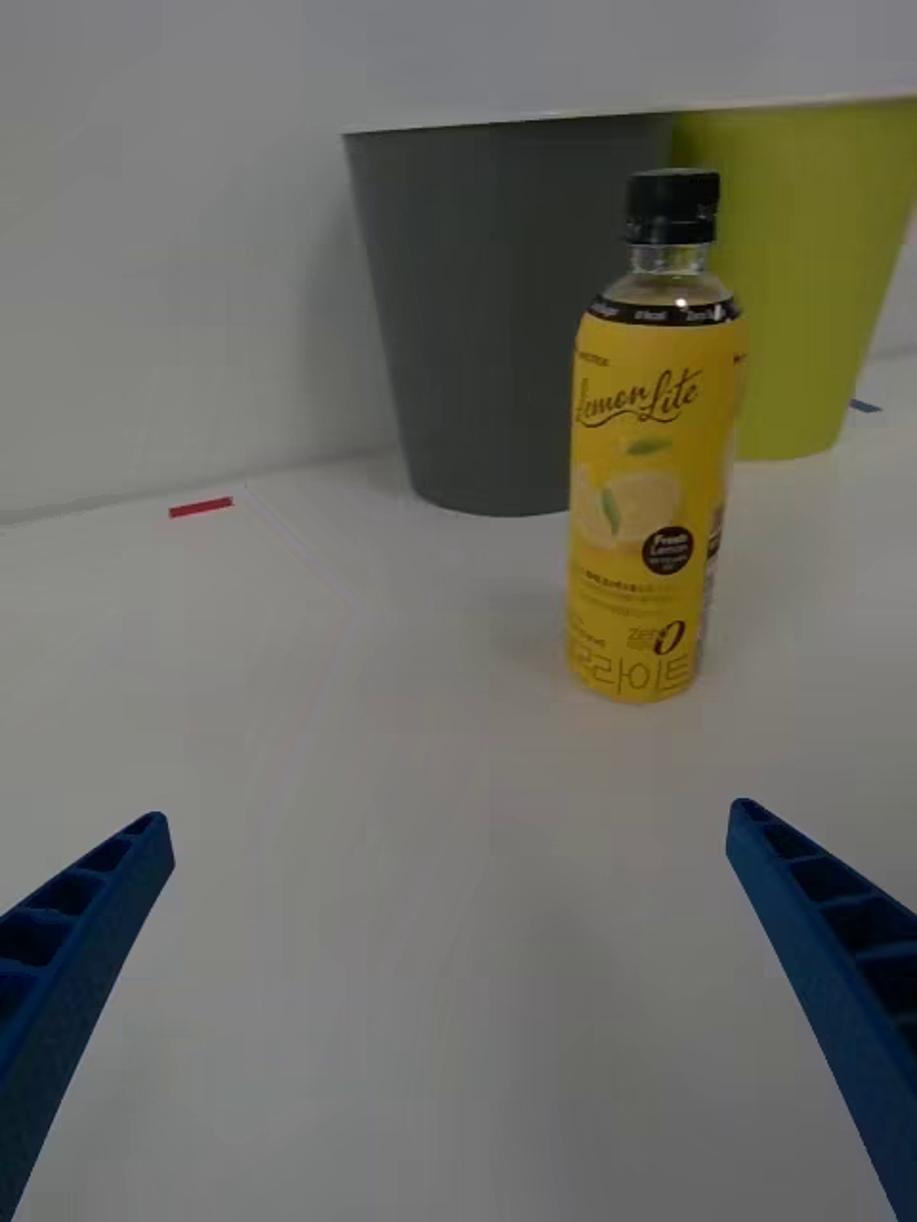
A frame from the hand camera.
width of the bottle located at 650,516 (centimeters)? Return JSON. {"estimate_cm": 6.0}
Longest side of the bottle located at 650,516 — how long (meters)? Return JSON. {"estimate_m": 0.206}
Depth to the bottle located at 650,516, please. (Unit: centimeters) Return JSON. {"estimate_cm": 28.8}
